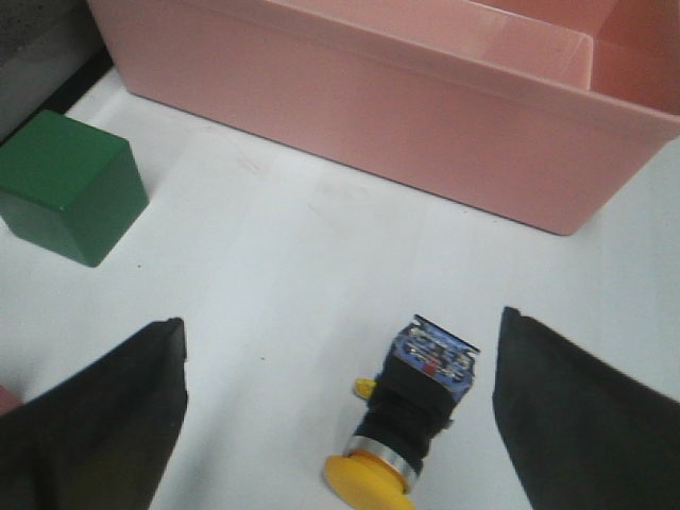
- One statement says the green cube seen at (71, 188) is right of the image centre; another says it is left. Which should be rejected, the first or the second?
= the first
- To move the green cube seen at (71, 188) closer to the middle of the picture, which way would it have to go, right or left?
= right
